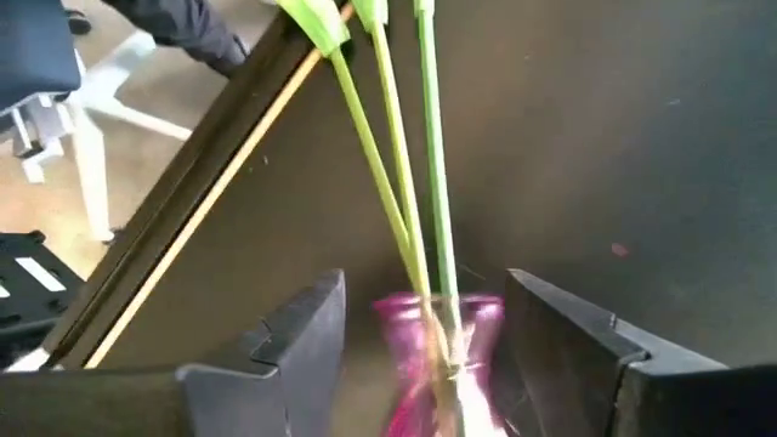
How far are the tips of the gripper jaws from the purple-pink vase seen at [407, 334]? Use centimeters.
3.6

